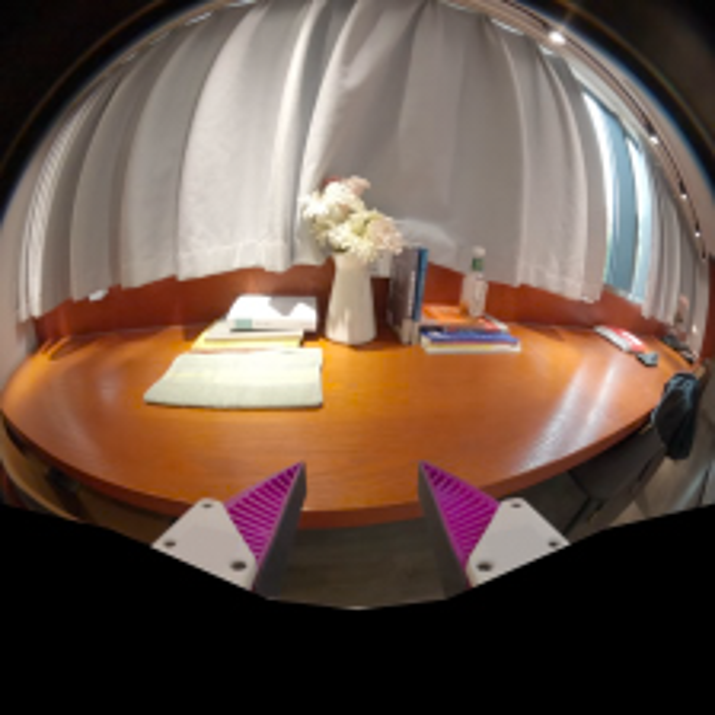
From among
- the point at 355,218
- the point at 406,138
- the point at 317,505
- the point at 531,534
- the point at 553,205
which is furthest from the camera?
the point at 553,205

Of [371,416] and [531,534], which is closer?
[531,534]

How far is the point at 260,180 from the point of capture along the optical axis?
53.2 cm

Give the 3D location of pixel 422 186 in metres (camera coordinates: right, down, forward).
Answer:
(0.172, -0.449, 0.626)

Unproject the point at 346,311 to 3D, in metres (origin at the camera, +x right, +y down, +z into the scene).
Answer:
(-0.026, -0.101, 0.620)

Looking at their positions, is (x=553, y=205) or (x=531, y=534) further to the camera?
(x=553, y=205)

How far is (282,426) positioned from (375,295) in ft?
1.565

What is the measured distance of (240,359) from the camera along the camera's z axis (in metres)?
0.536

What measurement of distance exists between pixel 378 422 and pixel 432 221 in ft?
1.866

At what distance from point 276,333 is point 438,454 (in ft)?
1.396

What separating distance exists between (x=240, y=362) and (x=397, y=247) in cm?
38.2

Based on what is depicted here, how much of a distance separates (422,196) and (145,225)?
72.4 centimetres

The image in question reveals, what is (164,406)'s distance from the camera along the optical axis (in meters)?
0.398

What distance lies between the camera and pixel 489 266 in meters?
0.692

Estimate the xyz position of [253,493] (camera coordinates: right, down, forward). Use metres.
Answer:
(-0.047, 0.062, 0.110)

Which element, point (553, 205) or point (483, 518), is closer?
point (483, 518)

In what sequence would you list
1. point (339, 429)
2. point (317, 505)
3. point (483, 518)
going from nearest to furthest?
point (483, 518) → point (317, 505) → point (339, 429)

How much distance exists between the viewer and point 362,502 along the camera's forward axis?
285 millimetres

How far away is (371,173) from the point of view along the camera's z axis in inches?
22.88

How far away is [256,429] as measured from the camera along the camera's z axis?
0.383 meters

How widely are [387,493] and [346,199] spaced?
0.520 metres

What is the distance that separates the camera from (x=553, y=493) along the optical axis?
1080mm

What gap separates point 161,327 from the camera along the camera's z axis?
698 millimetres
